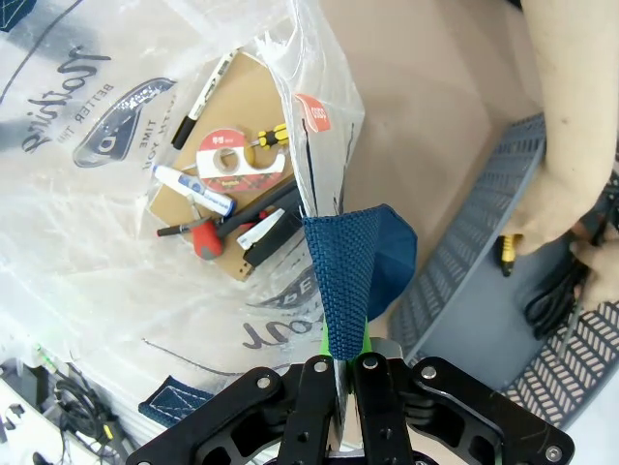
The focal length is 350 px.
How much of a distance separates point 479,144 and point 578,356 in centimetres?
26.8

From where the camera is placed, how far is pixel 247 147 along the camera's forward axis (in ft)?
1.05

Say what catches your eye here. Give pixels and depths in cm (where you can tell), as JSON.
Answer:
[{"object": "brown cardboard pack", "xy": [247, 108], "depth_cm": 35.0}, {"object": "dark grey mesh basket", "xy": [465, 281]}]

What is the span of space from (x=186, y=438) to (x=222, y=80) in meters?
0.35

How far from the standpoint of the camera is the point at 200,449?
0.08m

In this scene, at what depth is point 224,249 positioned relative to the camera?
1.219ft

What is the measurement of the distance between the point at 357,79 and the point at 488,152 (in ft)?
0.52

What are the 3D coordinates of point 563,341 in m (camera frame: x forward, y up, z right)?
(0.338, -0.126, 0.313)

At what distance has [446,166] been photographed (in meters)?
0.34

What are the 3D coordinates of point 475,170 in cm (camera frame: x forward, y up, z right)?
(33.5, 7.3, 17.4)

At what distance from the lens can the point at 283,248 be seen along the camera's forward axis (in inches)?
14.59

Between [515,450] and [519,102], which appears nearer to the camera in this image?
[515,450]

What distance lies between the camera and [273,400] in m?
0.10

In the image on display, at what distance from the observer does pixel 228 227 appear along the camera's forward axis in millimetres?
335

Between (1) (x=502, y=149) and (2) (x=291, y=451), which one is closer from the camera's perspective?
(2) (x=291, y=451)

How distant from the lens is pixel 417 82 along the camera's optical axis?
32.3 cm

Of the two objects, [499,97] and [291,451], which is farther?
[499,97]

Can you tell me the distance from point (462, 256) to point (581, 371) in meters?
0.22
